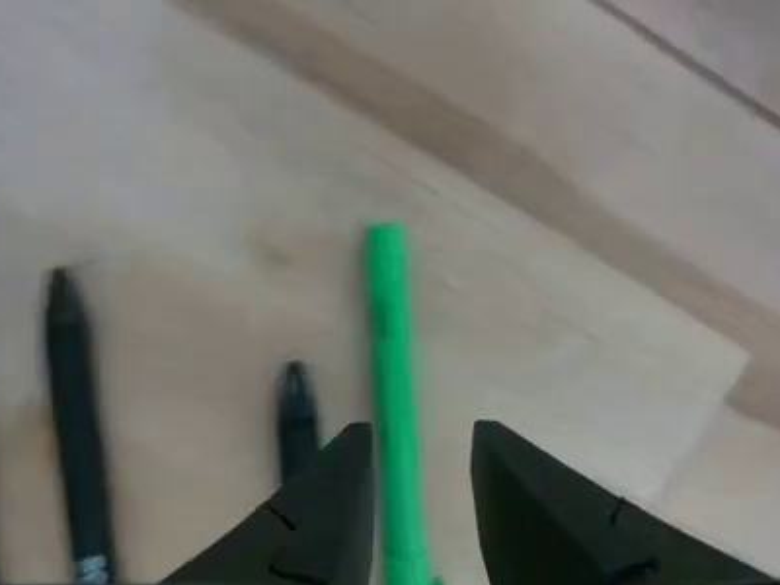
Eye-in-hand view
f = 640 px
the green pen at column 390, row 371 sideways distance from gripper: left 0.7 centimetres
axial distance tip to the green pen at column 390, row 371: 3.6 centimetres
